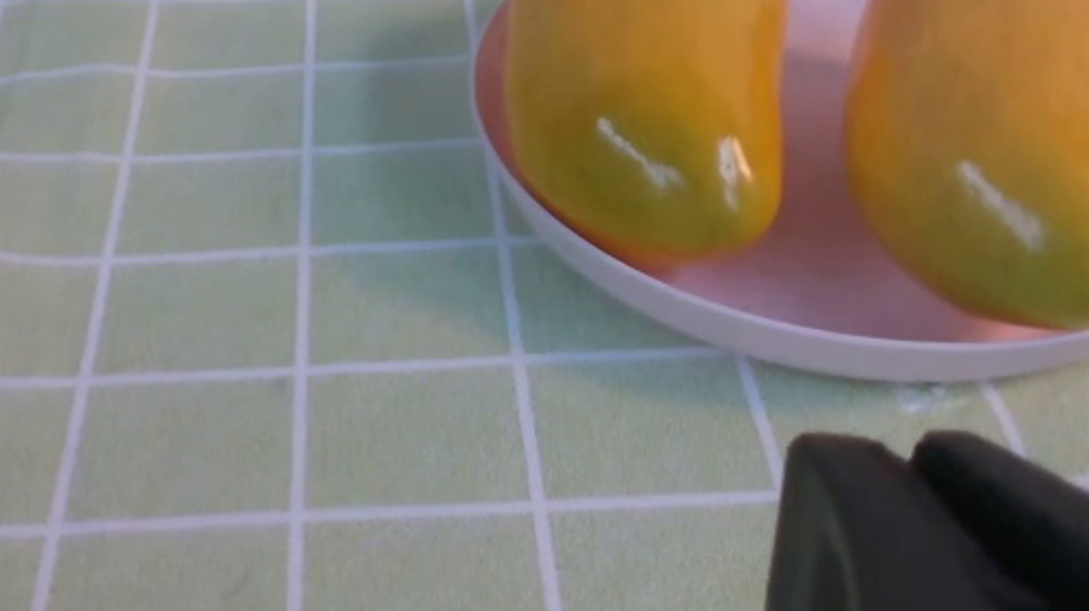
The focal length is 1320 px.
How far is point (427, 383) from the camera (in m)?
0.29
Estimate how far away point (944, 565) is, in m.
0.09
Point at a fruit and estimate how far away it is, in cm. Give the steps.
Pixel: (645, 16)
Edges: (506, 66), (779, 73)
Size in pixels = sqrt((779 - 506)^2 + (73 - 66)^2) = 273 px
Actual size ≈ 6.0 cm
Depth = focal length * actual size / size in pixels = 1320 * 6.0 / 273 = 29.0 cm
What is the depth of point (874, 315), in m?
0.29
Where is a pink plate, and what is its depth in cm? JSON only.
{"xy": [812, 300], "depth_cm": 29.5}
